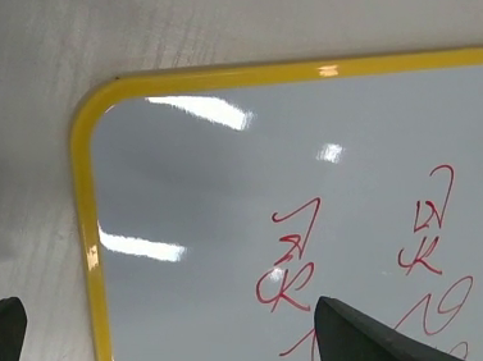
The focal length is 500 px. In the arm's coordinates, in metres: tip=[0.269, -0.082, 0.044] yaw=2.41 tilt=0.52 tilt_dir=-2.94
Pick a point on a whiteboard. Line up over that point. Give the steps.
Whiteboard: pixel (402, 187)
Where the gripper would land: (136, 254)
Offset right in the picture ~ 0.113 m
Offset up in the picture ~ 0.012 m
Picture right, in the arm's axes = (cos(yaw), sin(yaw)) = (cos(2.41), sin(2.41)) = (-0.744, 0.668)
Picture up, in the arm's axes = (-sin(yaw), cos(yaw)) = (-0.668, -0.744)
Move = offset right * picture right + offset up * picture up = 0.113 * (-0.744, 0.668) + 0.012 * (-0.668, -0.744) = (-0.092, 0.067) m
Goal = tip + move = (0.269, -0.082) + (-0.092, 0.067) = (0.177, -0.015) m
Distance to move = sqrt((-0.092)**2 + 0.067**2) = 0.114 m
Lined up before the move (within 0.02 m)? 0.114 >= 0.02, so no
